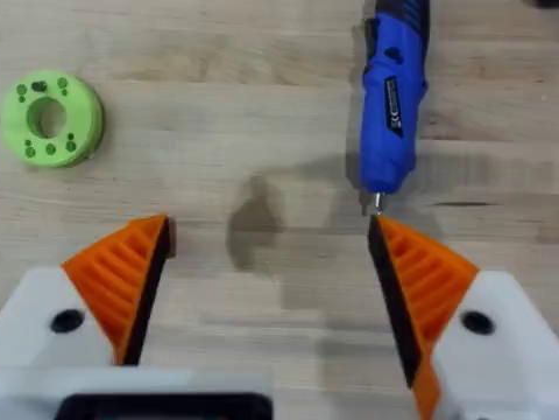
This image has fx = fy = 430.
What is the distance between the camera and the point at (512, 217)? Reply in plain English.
It's 40.4 cm away.
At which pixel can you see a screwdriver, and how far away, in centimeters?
(394, 99), 35.6 cm
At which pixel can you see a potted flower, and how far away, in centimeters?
I can't spot any potted flower.
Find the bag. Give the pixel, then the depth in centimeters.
I can't find the bag in this picture.
